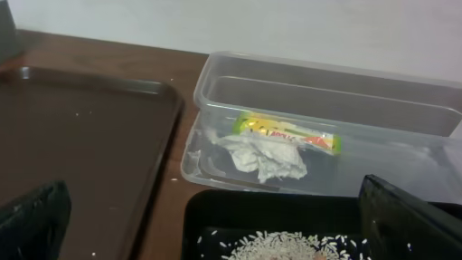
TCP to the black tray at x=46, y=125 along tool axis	256 mm.
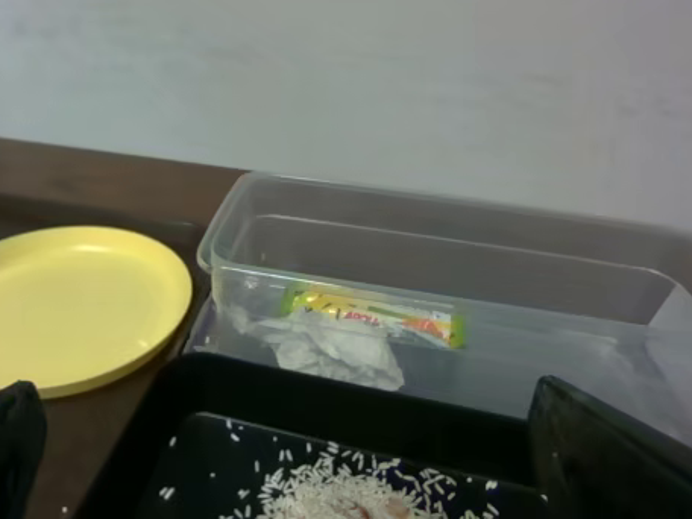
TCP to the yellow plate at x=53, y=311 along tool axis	234 mm.
